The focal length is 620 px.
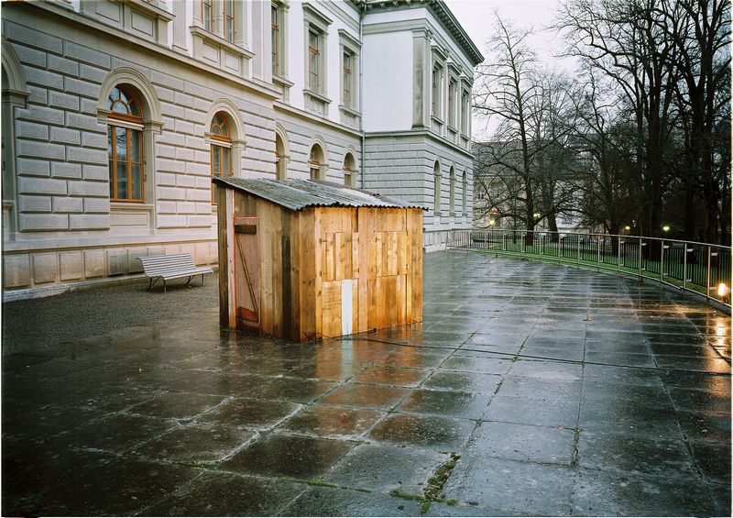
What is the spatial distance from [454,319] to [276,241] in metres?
3.64

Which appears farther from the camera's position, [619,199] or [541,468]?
[619,199]

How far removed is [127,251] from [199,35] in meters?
6.61

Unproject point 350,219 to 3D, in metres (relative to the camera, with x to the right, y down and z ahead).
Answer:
(-0.23, -0.56, 8.84)

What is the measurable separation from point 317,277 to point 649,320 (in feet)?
19.7

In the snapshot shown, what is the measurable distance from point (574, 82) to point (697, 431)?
35240 millimetres

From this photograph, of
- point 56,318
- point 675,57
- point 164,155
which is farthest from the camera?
point 675,57

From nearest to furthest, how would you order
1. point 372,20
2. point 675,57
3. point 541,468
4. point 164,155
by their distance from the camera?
point 541,468 < point 164,155 < point 675,57 < point 372,20

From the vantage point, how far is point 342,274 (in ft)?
28.6

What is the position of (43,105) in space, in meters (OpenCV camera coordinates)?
(-6.54, -3.10, 12.59)

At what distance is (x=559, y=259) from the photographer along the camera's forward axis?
2481 centimetres

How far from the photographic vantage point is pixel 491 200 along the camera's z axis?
48.8 m

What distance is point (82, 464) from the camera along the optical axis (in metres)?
4.25

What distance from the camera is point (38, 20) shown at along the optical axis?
40.8ft

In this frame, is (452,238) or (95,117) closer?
(95,117)

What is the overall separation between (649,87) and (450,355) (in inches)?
1044

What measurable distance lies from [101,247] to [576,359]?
1086 cm

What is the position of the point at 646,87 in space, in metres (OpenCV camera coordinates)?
(13.90, -8.51, 30.84)

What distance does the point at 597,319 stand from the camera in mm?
10680

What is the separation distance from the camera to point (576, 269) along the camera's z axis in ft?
73.2

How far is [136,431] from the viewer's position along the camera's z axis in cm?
490

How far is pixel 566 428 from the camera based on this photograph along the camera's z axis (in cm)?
492

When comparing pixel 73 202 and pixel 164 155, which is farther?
pixel 164 155
